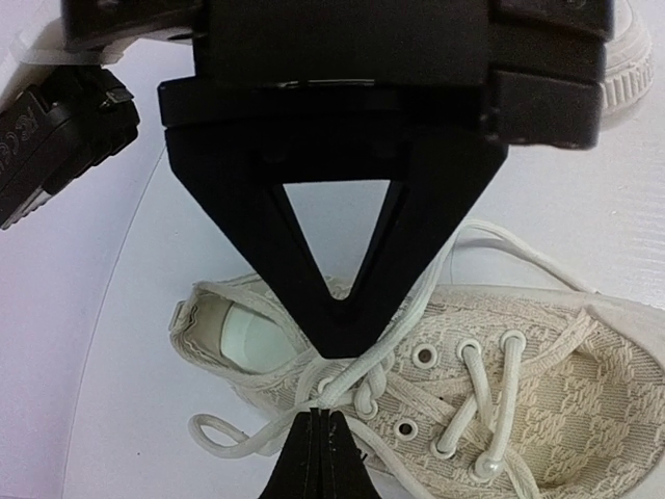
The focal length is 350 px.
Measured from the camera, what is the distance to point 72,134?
6.6 centimetres

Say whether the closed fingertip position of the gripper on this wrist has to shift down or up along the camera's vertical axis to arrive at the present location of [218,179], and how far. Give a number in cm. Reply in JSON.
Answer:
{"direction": "up", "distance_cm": 6.4}

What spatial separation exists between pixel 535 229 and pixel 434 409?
10.5cm

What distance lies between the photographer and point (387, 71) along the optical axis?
0.101ft

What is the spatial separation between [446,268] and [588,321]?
0.298 ft

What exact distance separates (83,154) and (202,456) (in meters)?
0.248

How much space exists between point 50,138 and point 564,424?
0.567 ft

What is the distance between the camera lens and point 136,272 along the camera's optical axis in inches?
15.81

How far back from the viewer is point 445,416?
0.104 meters

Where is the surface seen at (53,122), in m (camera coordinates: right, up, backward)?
(-0.063, 0.028, -0.063)

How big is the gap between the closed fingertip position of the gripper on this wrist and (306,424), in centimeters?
1.4

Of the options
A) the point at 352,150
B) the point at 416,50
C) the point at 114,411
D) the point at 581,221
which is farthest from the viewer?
the point at 114,411

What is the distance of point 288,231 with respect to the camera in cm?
7.6

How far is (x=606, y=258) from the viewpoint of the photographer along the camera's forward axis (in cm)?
12.8

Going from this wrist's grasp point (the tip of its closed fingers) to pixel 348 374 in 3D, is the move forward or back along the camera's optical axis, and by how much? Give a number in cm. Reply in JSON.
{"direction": "forward", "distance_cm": 2.1}

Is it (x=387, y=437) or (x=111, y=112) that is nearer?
(x=111, y=112)

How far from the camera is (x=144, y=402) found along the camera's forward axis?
0.980 feet

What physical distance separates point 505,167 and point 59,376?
0.631m

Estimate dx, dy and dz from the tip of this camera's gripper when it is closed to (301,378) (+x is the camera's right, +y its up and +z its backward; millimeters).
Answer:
(-9, 0, -34)

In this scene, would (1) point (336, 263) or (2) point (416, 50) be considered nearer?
(2) point (416, 50)

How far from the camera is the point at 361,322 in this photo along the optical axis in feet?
0.319

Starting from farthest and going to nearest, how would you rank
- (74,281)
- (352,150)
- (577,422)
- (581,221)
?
(74,281), (581,221), (577,422), (352,150)

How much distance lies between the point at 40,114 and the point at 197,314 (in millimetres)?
122

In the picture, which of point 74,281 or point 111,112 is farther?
point 74,281

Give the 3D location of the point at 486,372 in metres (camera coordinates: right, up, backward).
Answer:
(0.054, -0.043, -0.103)

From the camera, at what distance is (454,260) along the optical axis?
0.577 ft

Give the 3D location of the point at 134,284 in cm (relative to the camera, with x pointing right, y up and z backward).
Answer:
(-23.3, -5.1, -39.4)
